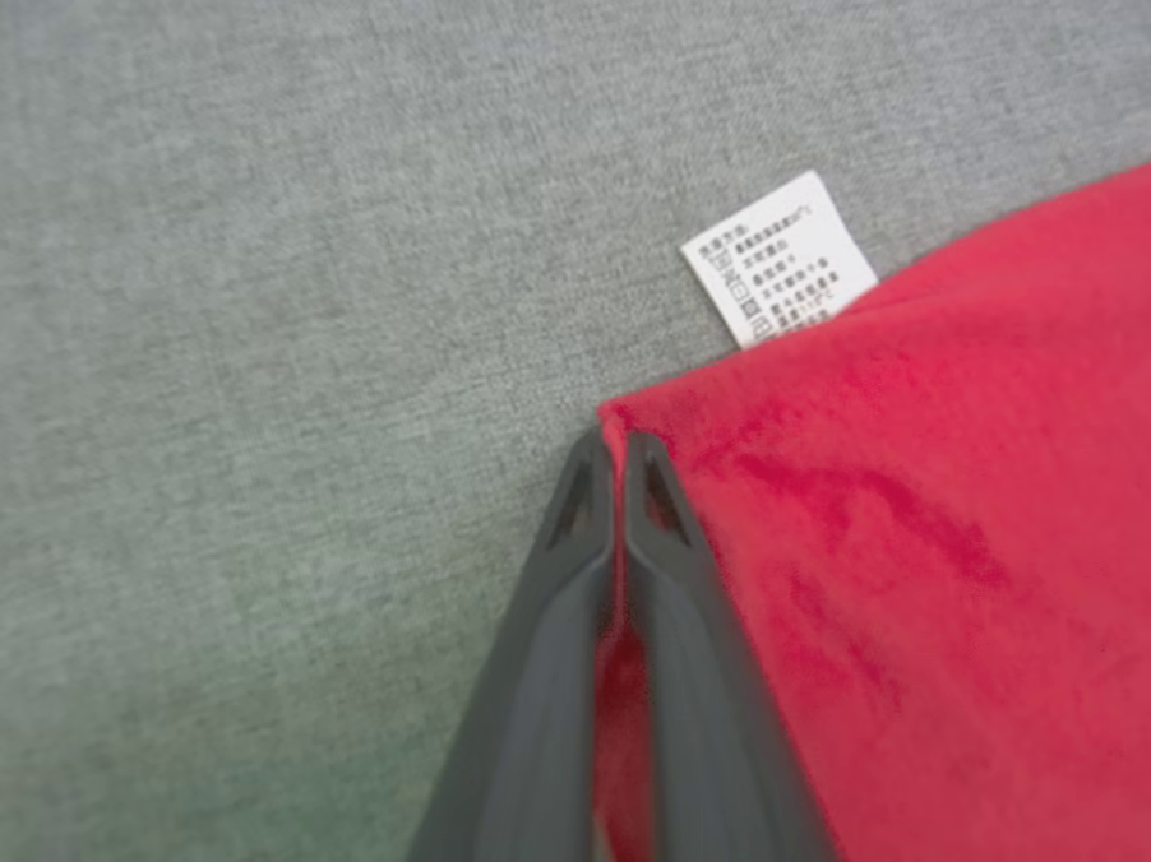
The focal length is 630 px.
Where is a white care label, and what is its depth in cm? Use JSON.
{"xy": [781, 267], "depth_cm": 10.0}
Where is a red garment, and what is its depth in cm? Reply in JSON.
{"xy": [1071, 483], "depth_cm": 10.0}
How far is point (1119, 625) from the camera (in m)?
0.10
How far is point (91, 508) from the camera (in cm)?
9.0
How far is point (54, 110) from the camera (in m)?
0.10
